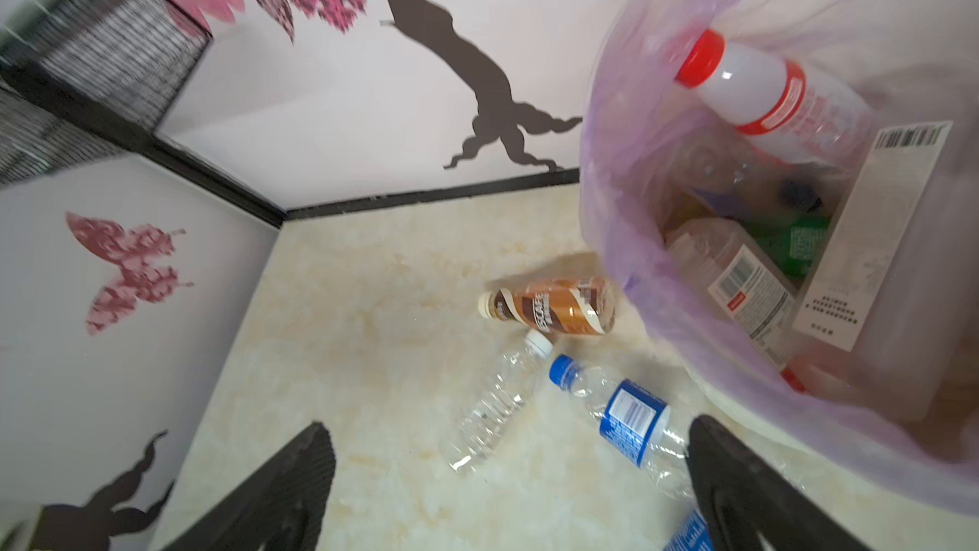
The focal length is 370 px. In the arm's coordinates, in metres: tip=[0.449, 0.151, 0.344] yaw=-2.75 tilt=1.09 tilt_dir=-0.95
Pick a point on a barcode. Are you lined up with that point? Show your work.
Barcode: pixel (913, 137)
Going straight down, the gripper lands at: (643, 471)
Gap right in the image ≈ 0.194 m
Gap up in the image ≈ 0.140 m
Image right, in the arm's axes = (cos(yaw), sin(yaw)) = (cos(-2.75), sin(-2.75)) = (-0.924, -0.382)
Image up, in the arm's axes = (-sin(yaw), cos(yaw)) = (0.382, -0.924)
Move = gap right * image right + gap up * image up = 0.194 * (-0.924, -0.382) + 0.140 * (0.382, -0.924) = (-0.126, -0.203) m
New position = tip + move = (0.449, 0.151) + (-0.126, -0.203) = (0.323, -0.052) m
Distance to move = sqrt((-0.126)^2 + (-0.203)^2) = 0.239 m
Lined up (within 0.02 m)? 0.239 >= 0.02, so no
